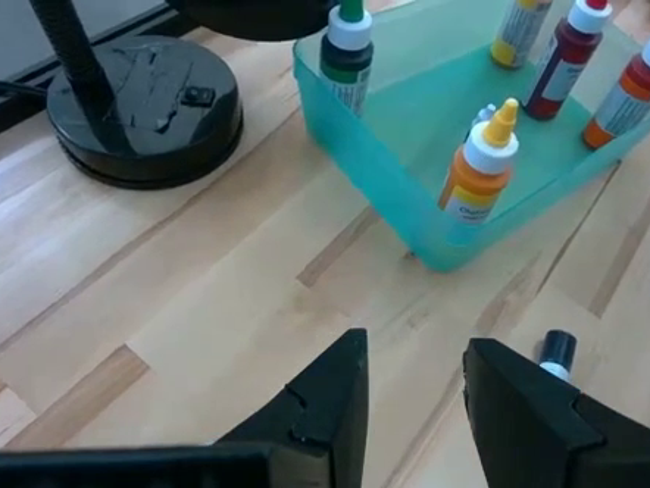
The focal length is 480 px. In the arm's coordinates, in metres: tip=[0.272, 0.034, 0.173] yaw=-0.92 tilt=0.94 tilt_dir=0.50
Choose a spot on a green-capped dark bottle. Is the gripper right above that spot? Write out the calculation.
Green-capped dark bottle: pixel (344, 47)
Spot straight below the gripper: (334, 480)
Error right in the picture ≈ -0.016 m (as if seen from straight overhead; perspective puts the point's pixel right of the landing spot)
Error up in the picture ≈ 0.235 m
Picture right, in the arm's axes = (cos(yaw), sin(yaw)) = (cos(-0.92), sin(-0.92)) = (0.606, -0.796)
Picture up, in the arm's axes = (-sin(yaw), cos(yaw)) = (0.796, 0.606)
Move = error right * picture right + error up * picture up = -0.016 * (0.606, -0.796) + 0.235 * (0.796, 0.606) = (0.177, 0.155) m
Goal = tip + move = (0.272, 0.034) + (0.177, 0.155) = (0.449, 0.189) m
Length of the move = sqrt(0.177^2 + 0.155^2) = 0.235 m
Lined up (within 0.02 m)? 0.235 >= 0.02, so no
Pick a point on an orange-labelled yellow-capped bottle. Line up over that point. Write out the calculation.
Orange-labelled yellow-capped bottle: pixel (483, 162)
Spot straight below the gripper: (334, 480)
Error right in the picture ≈ 0.061 m
Error up in the picture ≈ 0.142 m
Picture right, in the arm's axes = (cos(yaw), sin(yaw)) = (cos(-0.92), sin(-0.92)) = (0.606, -0.796)
Picture up, in the arm's axes = (-sin(yaw), cos(yaw)) = (0.796, 0.606)
Move = error right * picture right + error up * picture up = 0.061 * (0.606, -0.796) + 0.142 * (0.796, 0.606) = (0.150, 0.037) m
Goal = tip + move = (0.272, 0.034) + (0.150, 0.037) = (0.422, 0.071) m
Length of the move = sqrt(0.150^2 + 0.037^2) = 0.154 m
Lined up to begin with (within 0.02 m)? 0.154 >= 0.02, so no
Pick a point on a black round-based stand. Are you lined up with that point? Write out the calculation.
Black round-based stand: pixel (138, 102)
Spot straight below the gripper: (334, 480)
Error right in the picture ≈ -0.148 m
Error up in the picture ≈ 0.228 m
Picture right, in the arm's axes = (cos(yaw), sin(yaw)) = (cos(-0.92), sin(-0.92)) = (0.606, -0.796)
Picture up, in the arm's axes = (-sin(yaw), cos(yaw)) = (0.796, 0.606)
Move = error right * picture right + error up * picture up = -0.148 * (0.606, -0.796) + 0.228 * (0.796, 0.606) = (0.092, 0.256) m
Goal = tip + move = (0.272, 0.034) + (0.092, 0.256) = (0.364, 0.290) m
Length of the move = sqrt(0.092^2 + 0.256^2) = 0.272 m
Lined up (within 0.02 m)? 0.272 >= 0.02, so no
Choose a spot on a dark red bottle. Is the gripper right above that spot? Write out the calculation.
Dark red bottle: pixel (568, 59)
Spot straight below the gripper: (334, 480)
Error right in the picture ≈ 0.155 m
Error up in the picture ≈ 0.286 m
Picture right, in the arm's axes = (cos(yaw), sin(yaw)) = (cos(-0.92), sin(-0.92)) = (0.606, -0.796)
Picture up, in the arm's axes = (-sin(yaw), cos(yaw)) = (0.796, 0.606)
Move = error right * picture right + error up * picture up = 0.155 * (0.606, -0.796) + 0.286 * (0.796, 0.606) = (0.322, 0.050) m
Goal = tip + move = (0.272, 0.034) + (0.322, 0.050) = (0.594, 0.084) m
Length of the move = sqrt(0.322^2 + 0.050^2) = 0.326 m
Lined up (within 0.02 m)? 0.326 >= 0.02, so no
